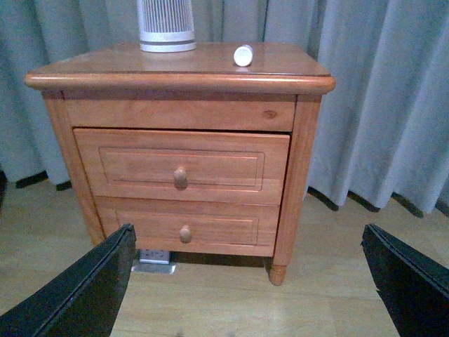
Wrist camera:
[INFO] the small white medicine bottle @ (x=243, y=55) depth estimate (mm): 462
[INFO] d(the drawer @ (x=181, y=168), the small white medicine bottle @ (x=243, y=55)) (mm): 223
[INFO] the drawer @ (x=181, y=168) length estimate (mm): 380
